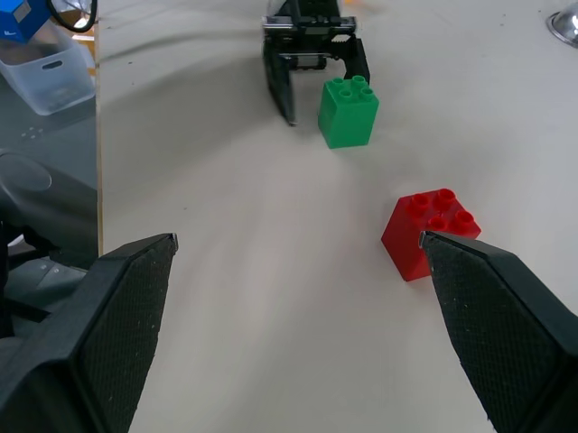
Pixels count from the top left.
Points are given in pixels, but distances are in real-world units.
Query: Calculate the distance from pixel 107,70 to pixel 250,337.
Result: 28.4 cm
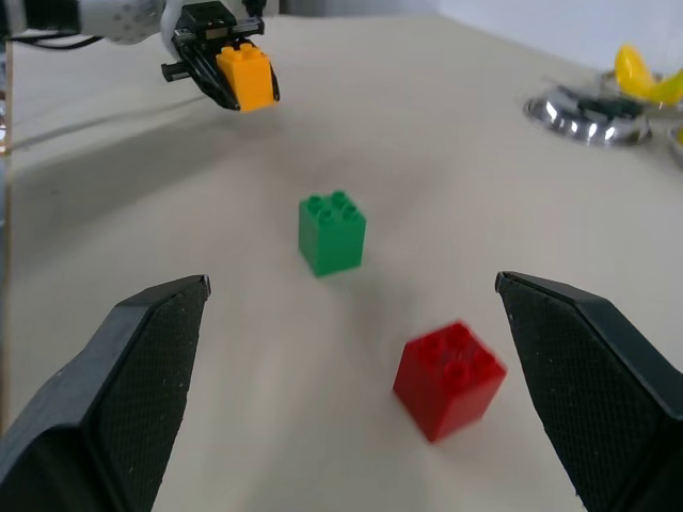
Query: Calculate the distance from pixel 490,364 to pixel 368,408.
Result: 6.0 cm
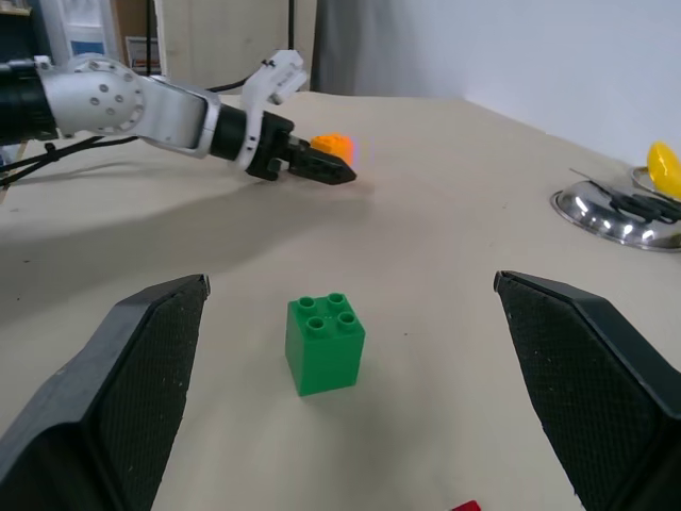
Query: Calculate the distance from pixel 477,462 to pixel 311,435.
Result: 7.9 cm
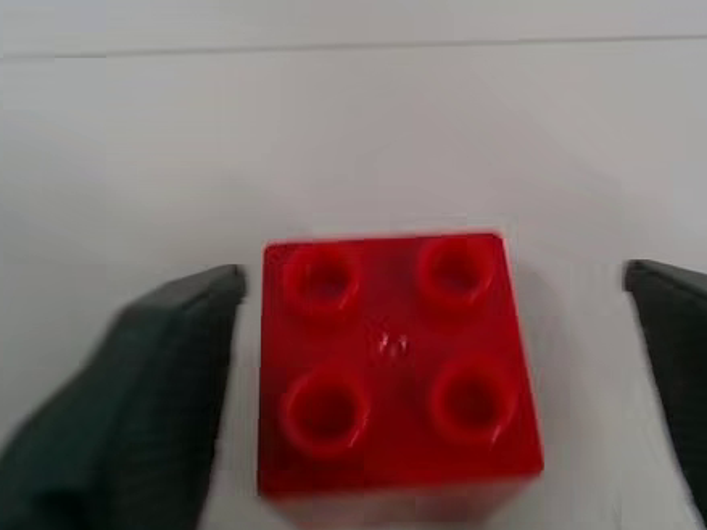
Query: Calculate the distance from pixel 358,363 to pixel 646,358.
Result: 4.3 cm
